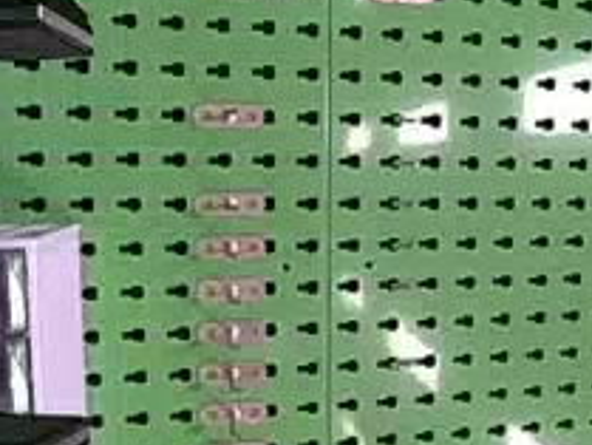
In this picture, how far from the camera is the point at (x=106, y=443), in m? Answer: 0.725
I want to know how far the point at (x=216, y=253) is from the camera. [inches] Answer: 28.2
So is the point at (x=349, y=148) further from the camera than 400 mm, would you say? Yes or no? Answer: Yes.
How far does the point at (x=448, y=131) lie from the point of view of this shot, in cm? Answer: 72.7
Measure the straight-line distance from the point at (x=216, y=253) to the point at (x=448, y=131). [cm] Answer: 31.1
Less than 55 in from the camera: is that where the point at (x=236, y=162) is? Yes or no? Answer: Yes.
